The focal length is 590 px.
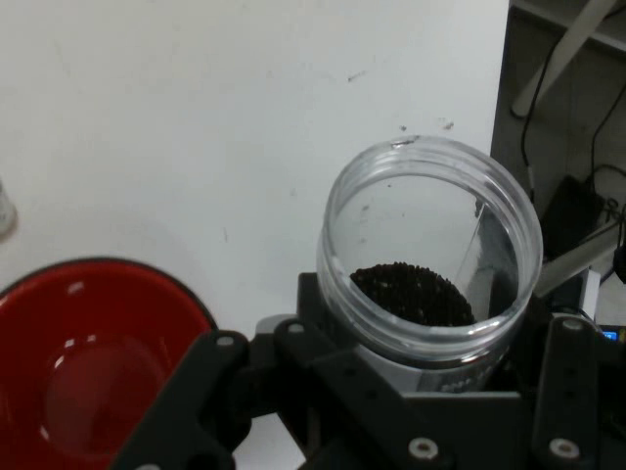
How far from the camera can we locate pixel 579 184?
1.223 meters

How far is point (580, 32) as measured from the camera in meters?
1.096

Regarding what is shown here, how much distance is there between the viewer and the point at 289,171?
50.7 centimetres

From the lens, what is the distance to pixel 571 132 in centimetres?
129.7

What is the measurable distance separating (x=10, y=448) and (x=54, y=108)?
26.9cm

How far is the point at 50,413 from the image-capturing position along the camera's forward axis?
385 millimetres

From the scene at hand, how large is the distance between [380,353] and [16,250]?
360 millimetres

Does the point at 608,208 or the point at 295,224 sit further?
the point at 608,208

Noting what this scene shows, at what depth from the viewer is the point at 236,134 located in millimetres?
512

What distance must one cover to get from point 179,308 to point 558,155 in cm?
109.0

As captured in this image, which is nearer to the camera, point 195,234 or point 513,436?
point 513,436

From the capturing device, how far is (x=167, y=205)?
0.471 metres

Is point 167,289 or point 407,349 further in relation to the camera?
point 167,289

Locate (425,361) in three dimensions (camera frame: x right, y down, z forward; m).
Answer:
(0.030, 0.034, 0.157)

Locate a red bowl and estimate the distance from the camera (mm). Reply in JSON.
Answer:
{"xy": [78, 362], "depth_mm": 401}

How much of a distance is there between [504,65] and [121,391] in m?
1.229

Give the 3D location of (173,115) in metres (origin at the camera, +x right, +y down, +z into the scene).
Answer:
(-0.120, -0.102, 0.508)

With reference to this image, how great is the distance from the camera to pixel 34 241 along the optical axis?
1.435 ft
